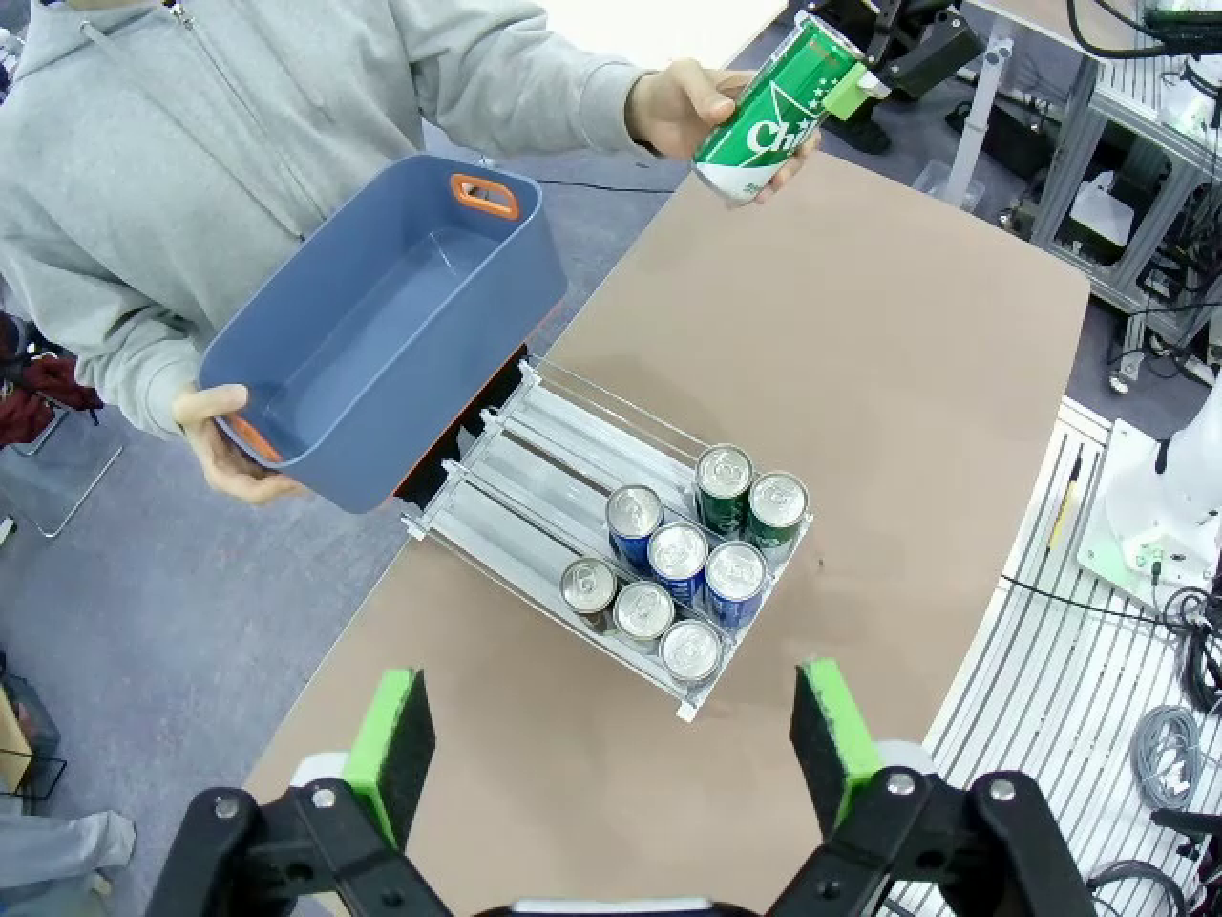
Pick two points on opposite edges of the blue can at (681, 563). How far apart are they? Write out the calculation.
Actual size ≈ 4.5 cm
Opposite edges: (650, 559), (703, 567)
Size in the image = √((703 - 650)² + (567 - 559)²) = 54 px
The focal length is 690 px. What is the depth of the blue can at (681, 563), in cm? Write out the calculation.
Distance = focal length × actual size / size in the image = 690 × 4.5 / 54 = 57.5 cm
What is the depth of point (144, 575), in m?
1.793
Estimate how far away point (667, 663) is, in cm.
55.6
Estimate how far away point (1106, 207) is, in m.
1.586
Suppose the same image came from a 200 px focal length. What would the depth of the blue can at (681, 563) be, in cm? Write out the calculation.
Distance = focal length × actual size / size in the image = 200 × 4.5 / 54 = 16.7 cm
